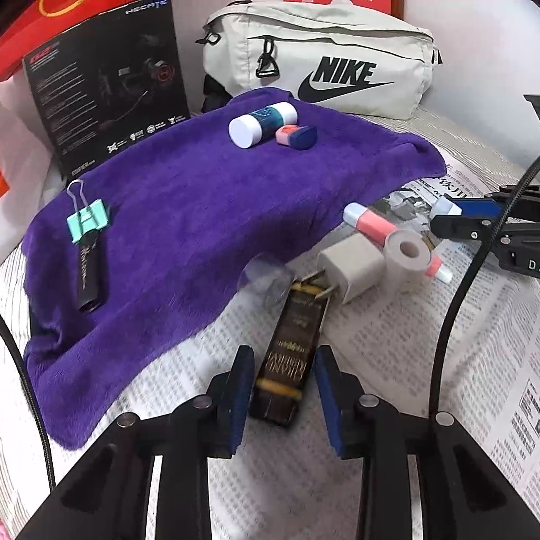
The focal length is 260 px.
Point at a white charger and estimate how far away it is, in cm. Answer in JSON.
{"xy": [352, 269], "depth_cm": 12.5}
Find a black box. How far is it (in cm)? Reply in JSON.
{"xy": [287, 357], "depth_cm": 11.7}
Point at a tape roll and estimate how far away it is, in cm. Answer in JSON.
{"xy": [406, 251], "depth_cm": 13.2}
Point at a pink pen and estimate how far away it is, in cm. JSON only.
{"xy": [370, 226], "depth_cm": 16.2}
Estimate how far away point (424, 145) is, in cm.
18.7
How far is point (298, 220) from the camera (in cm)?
14.1
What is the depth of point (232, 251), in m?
0.121
